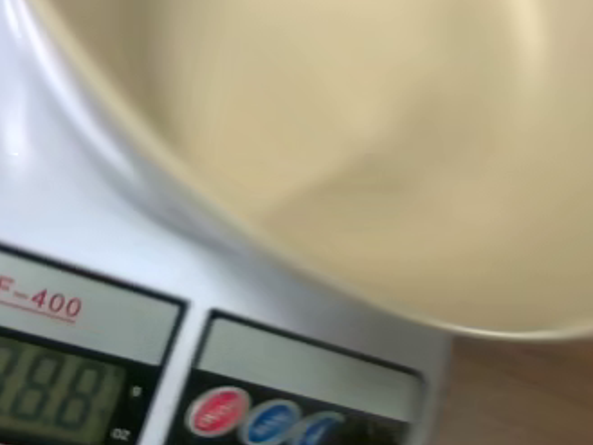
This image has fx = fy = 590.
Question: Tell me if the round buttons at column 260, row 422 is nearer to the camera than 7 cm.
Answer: no

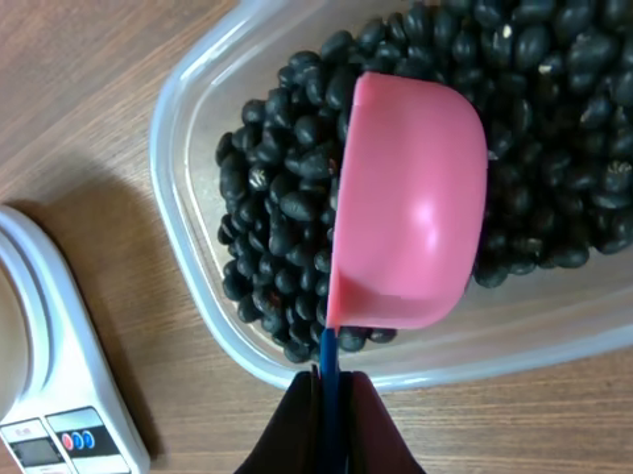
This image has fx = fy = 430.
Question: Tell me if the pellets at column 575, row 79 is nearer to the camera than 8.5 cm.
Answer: no

